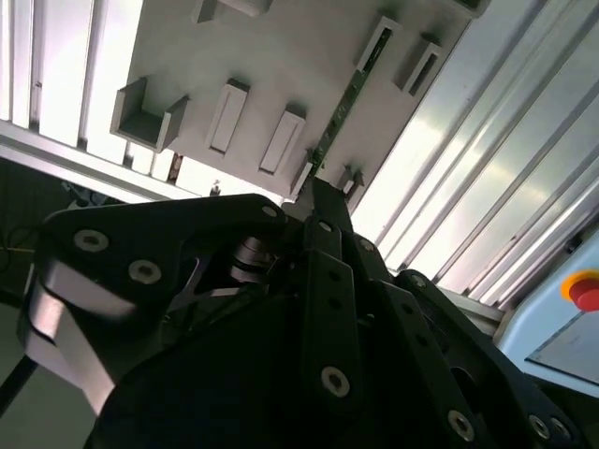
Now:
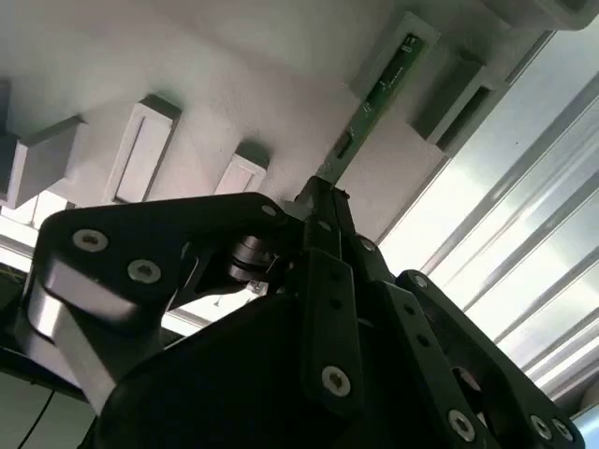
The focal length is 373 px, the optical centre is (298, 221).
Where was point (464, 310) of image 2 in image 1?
[447, 213]
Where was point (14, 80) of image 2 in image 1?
[149, 78]
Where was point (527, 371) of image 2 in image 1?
[500, 260]
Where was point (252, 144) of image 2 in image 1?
[294, 104]
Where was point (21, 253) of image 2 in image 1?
[143, 195]
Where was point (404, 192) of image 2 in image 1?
[395, 128]
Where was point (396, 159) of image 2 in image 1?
[387, 106]
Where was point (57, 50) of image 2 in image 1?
[175, 57]
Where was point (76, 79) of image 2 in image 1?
[185, 74]
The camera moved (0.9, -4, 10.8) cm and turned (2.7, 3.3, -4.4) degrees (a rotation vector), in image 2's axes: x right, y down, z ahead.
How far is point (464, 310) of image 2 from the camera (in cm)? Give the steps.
In image 1: (447, 213)
Lens distortion: small
With the camera's turn undone = (447, 213) rotated by (-2.7, -3.3, 4.4) degrees = (422, 241)
Shift in y = 241 − 310 = -69 px
Pixels from centre = 241 − 221 = 20 px
Depth = (focal length × move down − pixels from centre × move ahead) ÷ shift = (373 × (-4) − 20 × 10.8) ÷ (-69) = (-1492 − 216) ÷ (-69) = -1708 ÷ (-69) = 24.8 cm
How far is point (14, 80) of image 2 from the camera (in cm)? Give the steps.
In image 1: (149, 78)
Lens distortion: small
With the camera's turn undone = (149, 78) rotated by (-2.7, -3.3, 4.4) degrees = (137, 83)
Shift in x = 137 − 14 = 123 px
Pixels from centre = 137 − 298 = -161 px
Depth = (focal length × move right − pixels from centre × move ahead) ÷ shift = (373 × 0.9 − (-161) × 10.8) ÷ 123 = (335.7 − (-1738.8)) ÷ 123 = 2074.5 ÷ 123 = 16.9 cm
